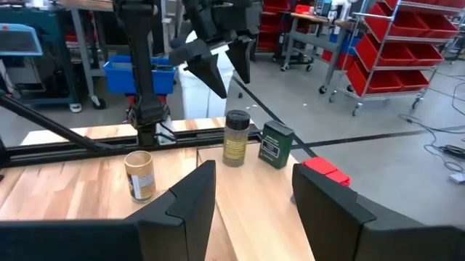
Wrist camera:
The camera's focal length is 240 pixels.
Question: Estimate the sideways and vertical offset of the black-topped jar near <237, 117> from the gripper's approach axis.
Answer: left by 0.3 cm and down by 6.8 cm

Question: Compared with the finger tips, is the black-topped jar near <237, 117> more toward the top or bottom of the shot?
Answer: top

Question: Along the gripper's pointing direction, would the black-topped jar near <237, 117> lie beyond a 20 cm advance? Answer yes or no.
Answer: yes

